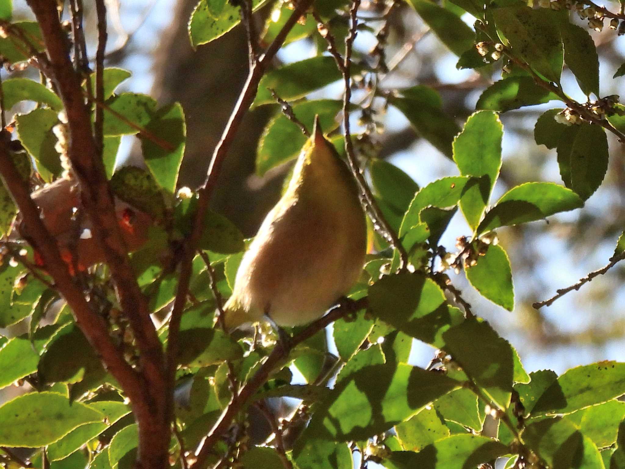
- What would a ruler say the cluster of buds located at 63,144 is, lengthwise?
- ~2.4 centimetres
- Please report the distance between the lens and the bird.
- ~47.6 centimetres
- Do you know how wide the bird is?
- ~4.8 centimetres
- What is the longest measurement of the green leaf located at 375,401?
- ~5.4 centimetres
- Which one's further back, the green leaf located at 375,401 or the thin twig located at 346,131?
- the thin twig
